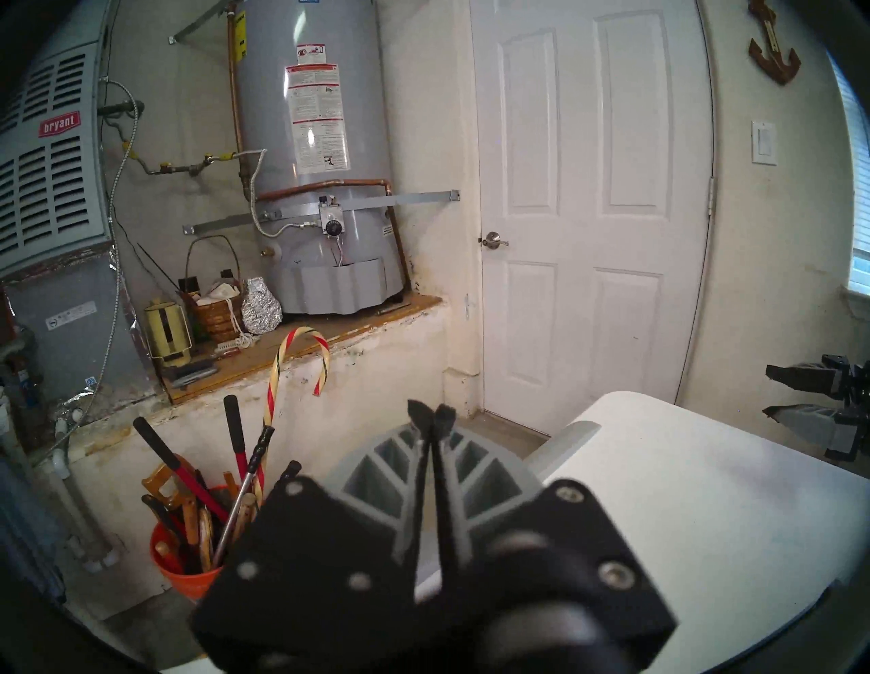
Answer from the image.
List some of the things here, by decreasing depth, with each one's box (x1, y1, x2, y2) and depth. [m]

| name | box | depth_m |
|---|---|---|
| aluminum foil object | [242, 277, 282, 335] | 1.254 |
| brown wicker basket | [183, 235, 245, 343] | 1.103 |
| gray bryant furnace | [232, 0, 459, 314] | 1.027 |
| white door | [471, 0, 713, 434] | 0.942 |
| orange bucket | [149, 485, 227, 601] | 0.593 |

